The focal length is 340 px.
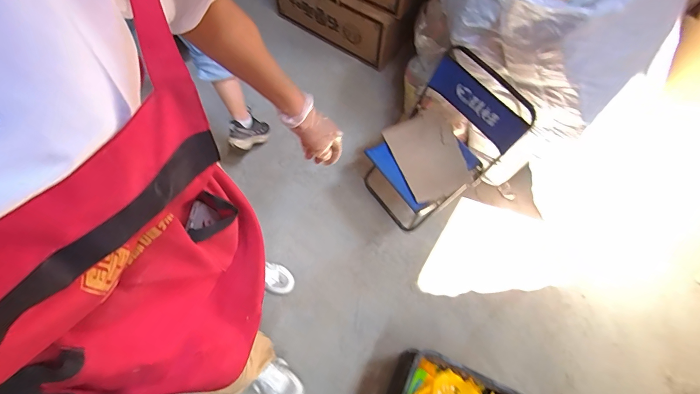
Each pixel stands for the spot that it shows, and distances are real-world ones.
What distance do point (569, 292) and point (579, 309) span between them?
65 millimetres

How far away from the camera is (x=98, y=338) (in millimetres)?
400

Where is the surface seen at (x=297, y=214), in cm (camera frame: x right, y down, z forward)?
(-21.2, 7.3, 138.3)

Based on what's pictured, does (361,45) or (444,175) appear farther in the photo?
(361,45)

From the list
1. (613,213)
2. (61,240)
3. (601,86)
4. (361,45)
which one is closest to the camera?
(61,240)

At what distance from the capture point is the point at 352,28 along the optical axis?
156.6 cm

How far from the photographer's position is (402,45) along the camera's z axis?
149.0 cm

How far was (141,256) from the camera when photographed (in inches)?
15.59

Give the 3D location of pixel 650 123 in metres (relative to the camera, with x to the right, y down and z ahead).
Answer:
(1.058, -0.261, 1.206)

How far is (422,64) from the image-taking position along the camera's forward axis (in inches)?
52.07

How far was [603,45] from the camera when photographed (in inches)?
33.11

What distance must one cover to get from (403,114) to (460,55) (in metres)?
0.48

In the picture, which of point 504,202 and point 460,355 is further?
point 504,202

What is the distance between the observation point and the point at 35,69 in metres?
0.16

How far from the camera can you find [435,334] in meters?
1.21

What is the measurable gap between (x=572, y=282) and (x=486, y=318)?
0.41 meters

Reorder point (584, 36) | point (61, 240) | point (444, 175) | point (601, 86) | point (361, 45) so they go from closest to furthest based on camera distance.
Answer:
point (61, 240) < point (584, 36) < point (601, 86) < point (444, 175) < point (361, 45)

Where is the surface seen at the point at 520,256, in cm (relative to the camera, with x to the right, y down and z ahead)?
(69.4, 24.2, 139.2)

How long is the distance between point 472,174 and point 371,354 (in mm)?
701

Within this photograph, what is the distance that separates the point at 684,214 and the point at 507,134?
95.1 cm

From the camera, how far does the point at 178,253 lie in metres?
0.44

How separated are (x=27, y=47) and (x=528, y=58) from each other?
1030mm

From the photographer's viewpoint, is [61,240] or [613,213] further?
[613,213]
